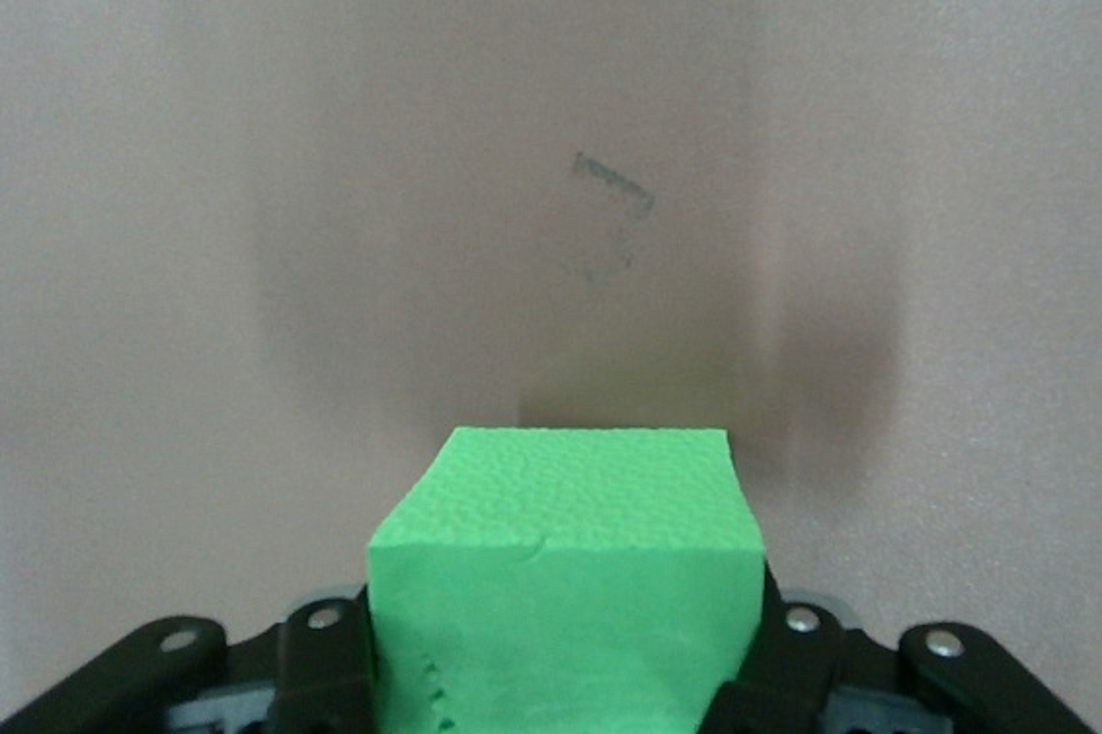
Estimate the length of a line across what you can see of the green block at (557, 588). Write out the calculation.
Actual size ≈ 5.8 cm
Edges: (369, 588), (761, 588)
Size in pixels = 761 - 369 = 392 px
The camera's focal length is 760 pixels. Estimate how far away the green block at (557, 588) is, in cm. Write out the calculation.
Distance from the camera = focal length · actual size / size in pixels = 760 · 5.8 / 392 = 11.2 cm
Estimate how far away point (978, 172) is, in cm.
14.9
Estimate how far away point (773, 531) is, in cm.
16.6
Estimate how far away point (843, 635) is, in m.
0.11
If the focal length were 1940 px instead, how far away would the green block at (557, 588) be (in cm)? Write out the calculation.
Distance from the camera = focal length · actual size / size in pixels = 1940 · 5.8 / 392 = 28.7 cm
